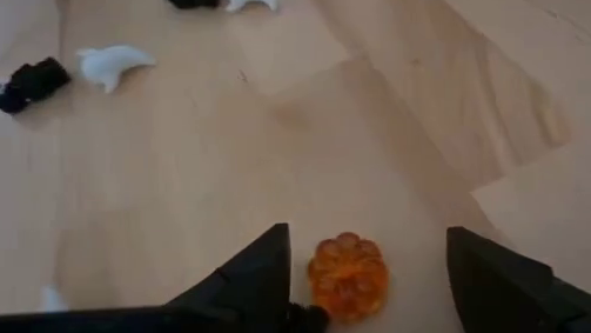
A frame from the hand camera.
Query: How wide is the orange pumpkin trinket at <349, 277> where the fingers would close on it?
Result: 2.3 centimetres
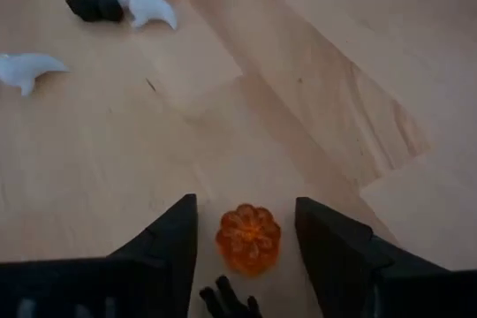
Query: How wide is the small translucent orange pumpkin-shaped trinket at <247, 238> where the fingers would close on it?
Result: 2.3 centimetres
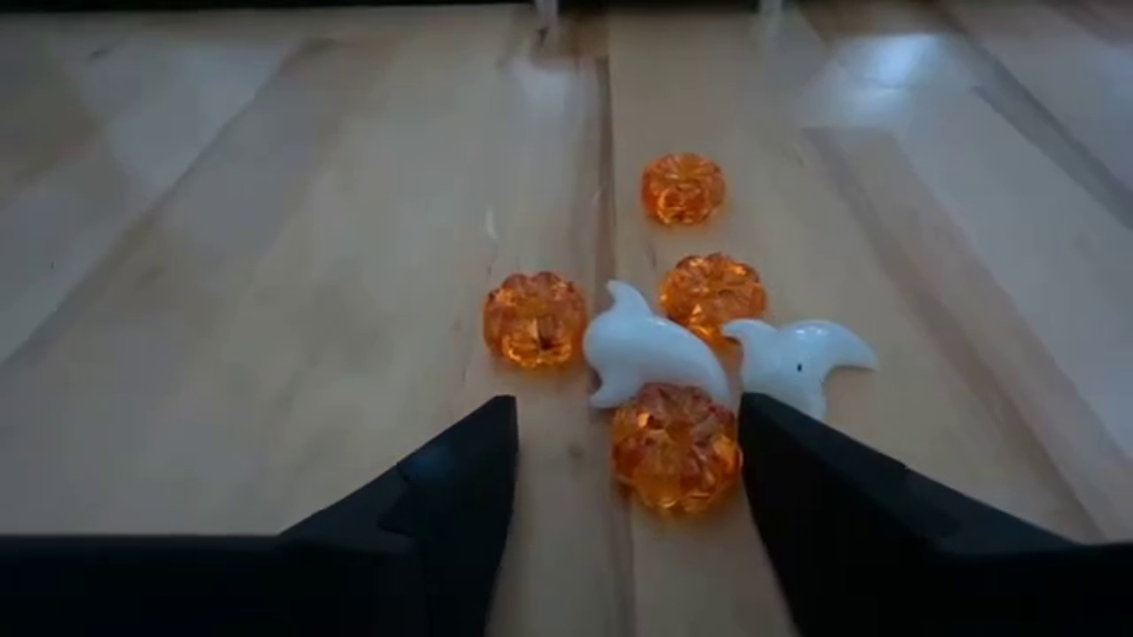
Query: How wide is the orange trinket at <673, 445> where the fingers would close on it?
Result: 2.2 centimetres
